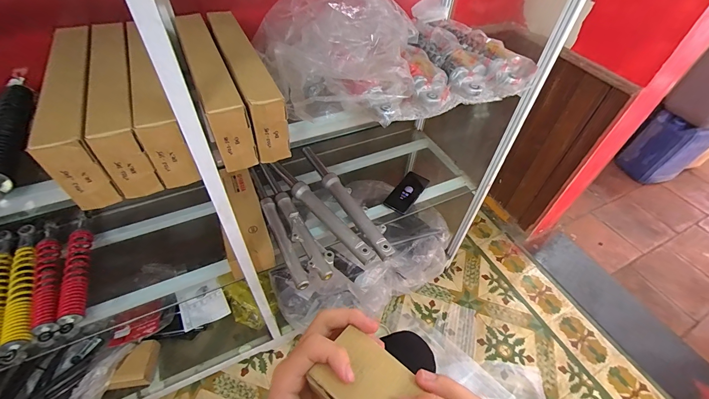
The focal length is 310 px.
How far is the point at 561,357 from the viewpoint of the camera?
43.96 inches

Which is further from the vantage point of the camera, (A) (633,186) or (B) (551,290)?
(A) (633,186)

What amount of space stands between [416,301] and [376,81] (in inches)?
36.06

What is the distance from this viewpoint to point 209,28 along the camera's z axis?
2.052 ft

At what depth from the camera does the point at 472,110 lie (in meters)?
1.315

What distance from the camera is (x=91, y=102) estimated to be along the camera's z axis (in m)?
0.454

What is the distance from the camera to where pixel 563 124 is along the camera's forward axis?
1.081 meters

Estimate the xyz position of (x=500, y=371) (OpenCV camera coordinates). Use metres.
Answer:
(0.499, 0.589, 1.075)

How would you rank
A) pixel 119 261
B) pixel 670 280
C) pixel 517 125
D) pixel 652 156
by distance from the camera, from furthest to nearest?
pixel 652 156
pixel 670 280
pixel 119 261
pixel 517 125

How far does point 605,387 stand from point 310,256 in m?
1.097

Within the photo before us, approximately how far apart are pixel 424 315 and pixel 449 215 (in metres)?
0.399

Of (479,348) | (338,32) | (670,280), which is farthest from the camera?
(670,280)

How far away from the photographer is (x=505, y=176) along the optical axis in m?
1.383

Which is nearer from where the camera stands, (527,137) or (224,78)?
(224,78)

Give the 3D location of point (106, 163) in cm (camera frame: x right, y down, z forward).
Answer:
(-32.7, -4.7, 41.5)

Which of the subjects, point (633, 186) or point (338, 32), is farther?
point (633, 186)

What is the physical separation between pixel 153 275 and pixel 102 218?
0.260m

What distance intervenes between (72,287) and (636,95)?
154.1cm

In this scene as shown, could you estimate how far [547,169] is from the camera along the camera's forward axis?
1.187m

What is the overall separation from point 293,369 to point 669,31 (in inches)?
45.96

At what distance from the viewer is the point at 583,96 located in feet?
3.298

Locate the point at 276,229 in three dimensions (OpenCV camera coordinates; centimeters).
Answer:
(-20.5, 7.9, 82.7)

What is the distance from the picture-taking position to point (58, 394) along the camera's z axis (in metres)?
0.852
